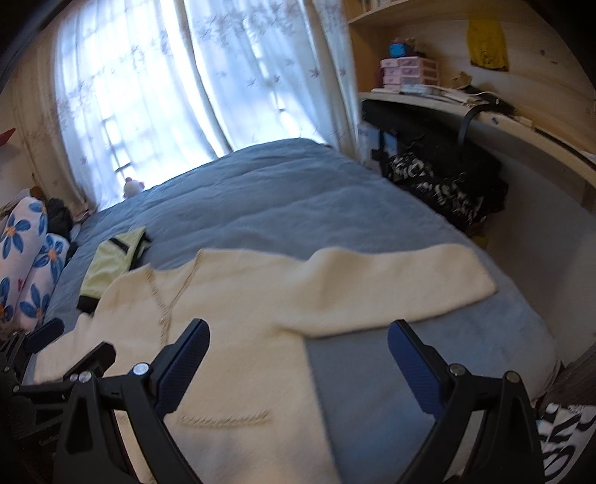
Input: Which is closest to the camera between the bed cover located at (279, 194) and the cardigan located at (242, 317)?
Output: cardigan
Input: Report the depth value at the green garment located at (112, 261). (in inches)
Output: 22.0
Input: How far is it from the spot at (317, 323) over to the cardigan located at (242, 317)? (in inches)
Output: 5.3
